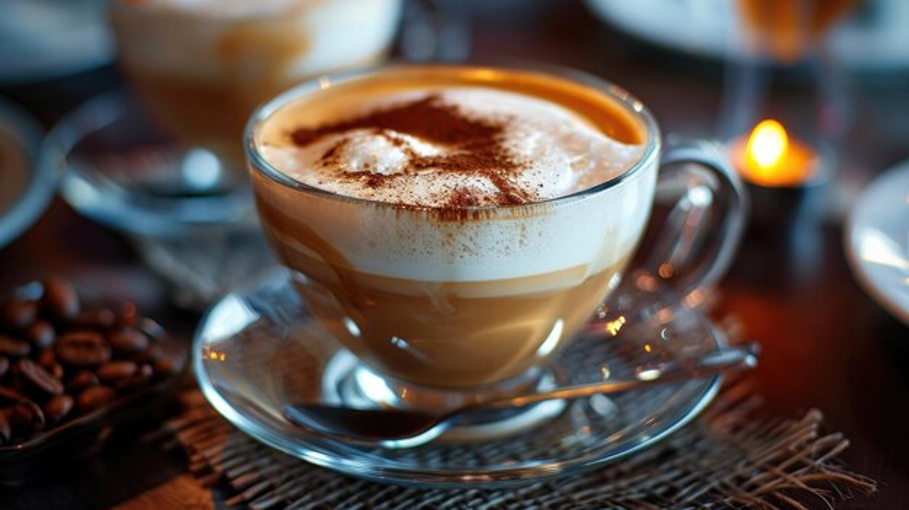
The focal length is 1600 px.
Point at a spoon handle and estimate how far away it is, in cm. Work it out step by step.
Position in the image: (645, 378)
Endpoints: (479, 404), (755, 355)
Span in pixels = √((755 − 479)² + (404 − 355)²) = 280 px
Physical span ≈ 7.3 cm
Depth = focal length × physical span ÷ span in pixels = 1600 × 7.3 ÷ 280 = 41.7 cm
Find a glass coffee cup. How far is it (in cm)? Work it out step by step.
Position in the image: (472, 253)
Endpoints: (263, 223), (738, 223)
Span in pixels = 738 − 263 = 475 px
Physical span ≈ 11.9 cm
Depth = focal length × physical span ÷ span in pixels = 1600 × 11.9 ÷ 475 = 40.1 cm
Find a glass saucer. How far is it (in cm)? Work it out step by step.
Position in the image: (584, 435)
Endpoints: (196, 374), (710, 400)
Span in pixels = √((710 − 196)² + (400 − 374)²) = 515 px
Physical span ≈ 13.6 cm
Depth = focal length × physical span ÷ span in pixels = 1600 × 13.6 ÷ 515 = 42.3 cm
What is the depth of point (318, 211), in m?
0.386
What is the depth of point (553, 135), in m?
0.417
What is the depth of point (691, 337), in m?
0.450
